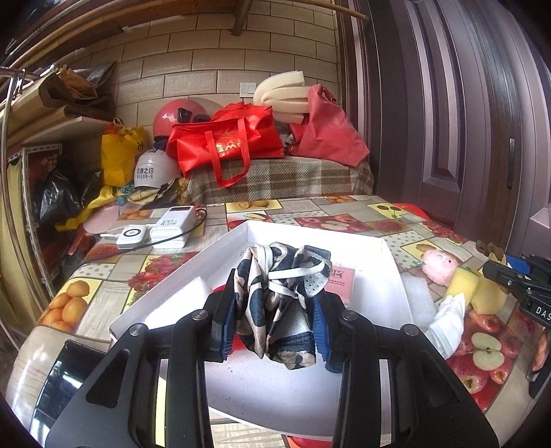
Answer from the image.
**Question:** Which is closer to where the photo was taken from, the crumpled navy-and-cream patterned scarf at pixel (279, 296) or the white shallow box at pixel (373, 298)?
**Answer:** The crumpled navy-and-cream patterned scarf.

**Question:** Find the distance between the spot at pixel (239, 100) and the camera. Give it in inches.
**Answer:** 36.3 inches.

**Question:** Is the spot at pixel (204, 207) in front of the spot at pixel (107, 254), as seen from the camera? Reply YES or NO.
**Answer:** NO.

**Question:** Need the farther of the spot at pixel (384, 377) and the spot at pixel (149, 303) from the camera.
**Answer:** The spot at pixel (149, 303).

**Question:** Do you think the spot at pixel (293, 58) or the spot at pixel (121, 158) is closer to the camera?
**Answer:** The spot at pixel (121, 158).

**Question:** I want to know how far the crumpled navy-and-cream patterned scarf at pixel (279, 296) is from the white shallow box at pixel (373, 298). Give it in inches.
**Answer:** 8.0 inches.

